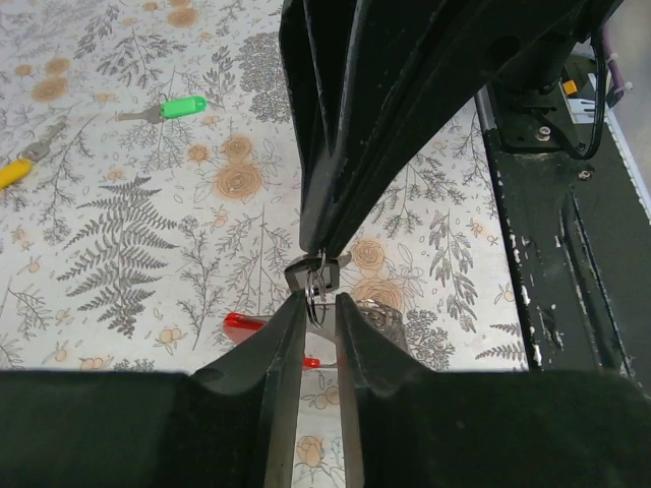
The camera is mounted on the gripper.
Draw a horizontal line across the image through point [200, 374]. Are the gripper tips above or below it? Above.
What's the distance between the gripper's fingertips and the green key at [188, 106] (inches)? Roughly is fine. 13 inches.
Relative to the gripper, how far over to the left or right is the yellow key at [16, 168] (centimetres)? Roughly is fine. 29 centimetres to the left.
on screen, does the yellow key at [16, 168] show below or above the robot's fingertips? Above.
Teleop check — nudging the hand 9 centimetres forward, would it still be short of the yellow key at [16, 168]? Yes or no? Yes.
